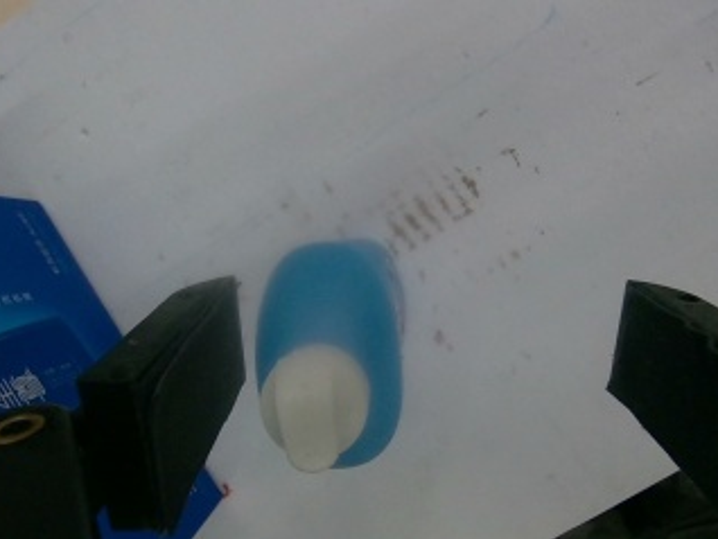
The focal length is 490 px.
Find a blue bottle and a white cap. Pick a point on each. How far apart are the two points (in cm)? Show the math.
Blue bottle: pixel (335, 348), depth: about 15.5 cm
White cap: pixel (314, 407), depth: about 13.7 cm
Offset across the image: about 1.4 cm
Depth offset = 15.5 - 13.7 = 1.8 cm
Total distance = sqrt(offset across the image^2 + depth offset^2) = sqrt(1.4^2 + 1.8^2) = 2.3 cm
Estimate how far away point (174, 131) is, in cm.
33.4
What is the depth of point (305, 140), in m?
0.33
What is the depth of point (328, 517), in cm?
34.6
